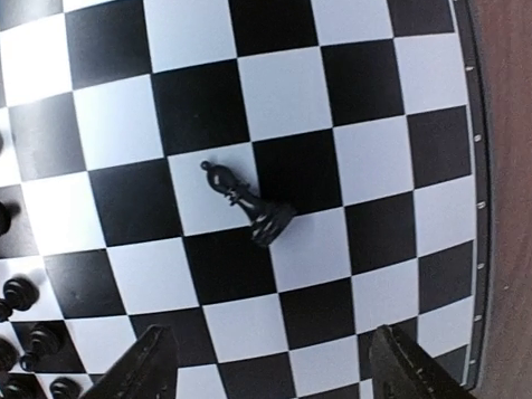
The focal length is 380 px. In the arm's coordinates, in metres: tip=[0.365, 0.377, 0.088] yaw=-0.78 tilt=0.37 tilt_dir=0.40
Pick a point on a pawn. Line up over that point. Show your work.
Pawn: at (20, 291)
Spot straight below the gripper: (253, 273)
Gap right in the picture ≈ -0.102 m
Gap up in the picture ≈ -0.008 m
Picture right, in the arm's axes = (cos(yaw), sin(yaw)) = (cos(-0.78), sin(-0.78)) = (0.711, -0.703)
Picture up, in the arm's axes = (-sin(yaw), cos(yaw)) = (0.703, 0.711)
Move = gap right * picture right + gap up * picture up = -0.102 * (0.711, -0.703) + (-0.008) * (0.703, 0.711) = (-0.078, 0.066) m
New position = tip + move = (0.365, 0.377) + (-0.078, 0.066) = (0.287, 0.443) m
Length of the move = sqrt((-0.078)^2 + 0.066^2) = 0.102 m
Already lined up (within 0.02 m)? 0.102 >= 0.02, so no
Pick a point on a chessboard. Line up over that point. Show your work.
Chessboard: at (274, 31)
Spot straight below the gripper: (253, 273)
Gap right in the picture ≈ 0.010 m
Gap up in the picture ≈ 0.093 m
Picture right, in the arm's axes = (cos(yaw), sin(yaw)) = (cos(-0.78), sin(-0.78)) = (0.711, -0.703)
Picture up, in the arm's axes = (-sin(yaw), cos(yaw)) = (0.703, 0.711)
Move = gap right * picture right + gap up * picture up = 0.010 * (0.711, -0.703) + 0.093 * (0.703, 0.711) = (0.072, 0.059) m
New position = tip + move = (0.365, 0.377) + (0.072, 0.059) = (0.437, 0.436) m
Length of the move = sqrt(0.072^2 + 0.059^2) = 0.093 m
Already lined up (within 0.02 m)? 0.093 >= 0.02, so no
